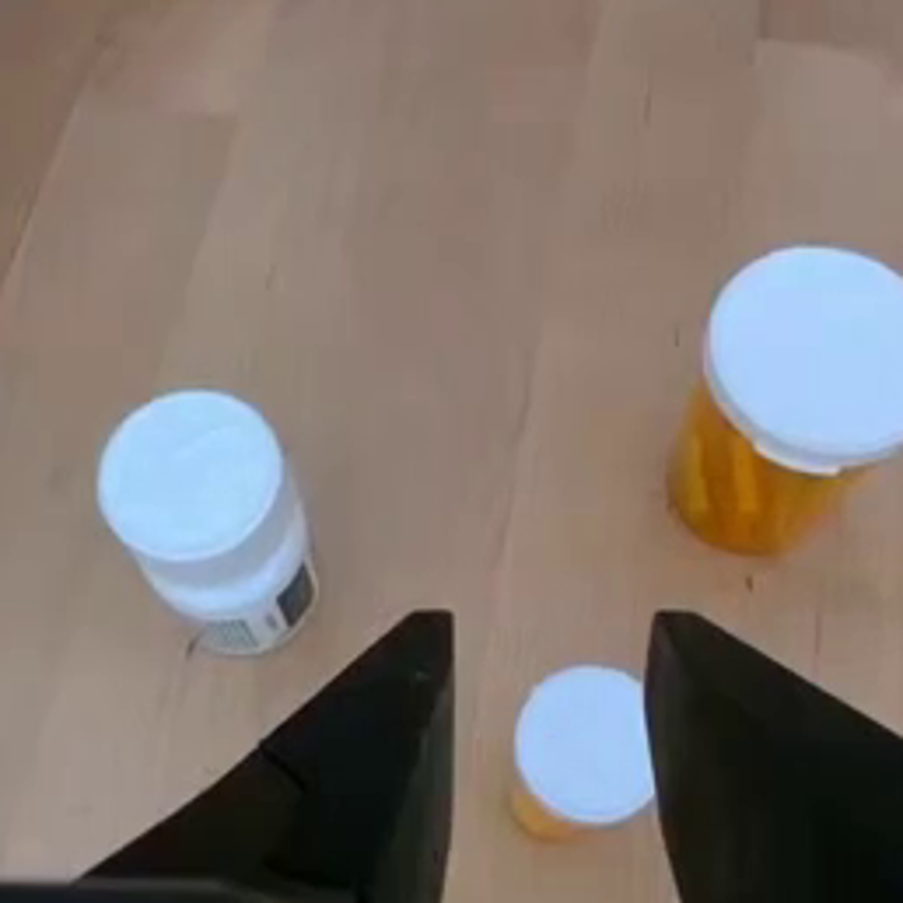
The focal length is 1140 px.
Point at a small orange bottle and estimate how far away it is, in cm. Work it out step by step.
Location: (586, 757)
Edge pixels: (582, 666), (582, 831)
Apparent size = 831 − 666 = 165 px
Physical size ≈ 2.8 cm
Distance from the camera = focal length × physical size / apparent size = 1140 × 2.8 / 165 = 19.3 cm
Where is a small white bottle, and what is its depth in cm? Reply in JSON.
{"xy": [197, 519], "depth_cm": 20.2}
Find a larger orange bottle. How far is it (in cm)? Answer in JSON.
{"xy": [810, 400], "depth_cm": 21.3}
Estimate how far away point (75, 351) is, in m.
0.29
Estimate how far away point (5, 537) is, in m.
0.27
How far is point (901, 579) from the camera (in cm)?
26.8
